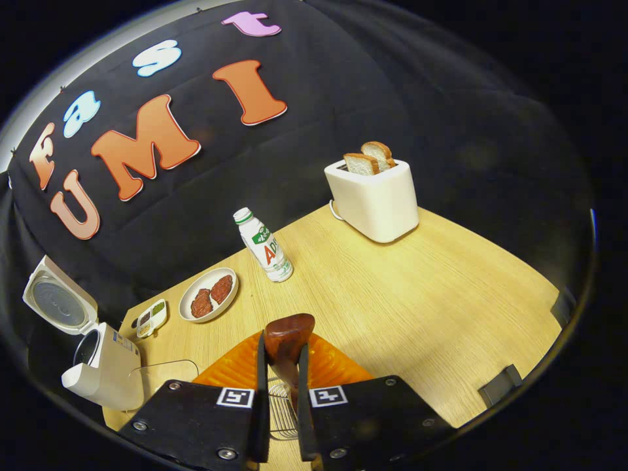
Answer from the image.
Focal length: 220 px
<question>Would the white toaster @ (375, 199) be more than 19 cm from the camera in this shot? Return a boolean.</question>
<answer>true</answer>
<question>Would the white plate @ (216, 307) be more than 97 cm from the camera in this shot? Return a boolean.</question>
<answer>false</answer>
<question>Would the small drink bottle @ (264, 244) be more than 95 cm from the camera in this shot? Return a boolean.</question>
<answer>false</answer>
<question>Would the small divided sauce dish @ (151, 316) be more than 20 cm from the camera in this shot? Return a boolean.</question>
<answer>true</answer>
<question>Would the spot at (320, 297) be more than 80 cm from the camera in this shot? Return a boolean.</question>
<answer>false</answer>
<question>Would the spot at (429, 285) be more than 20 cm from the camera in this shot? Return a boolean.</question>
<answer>true</answer>
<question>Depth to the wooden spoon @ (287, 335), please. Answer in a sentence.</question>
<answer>I'd estimate 10.3 cm.</answer>
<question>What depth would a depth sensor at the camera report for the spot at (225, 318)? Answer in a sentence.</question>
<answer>It's about 41.4 cm away.</answer>
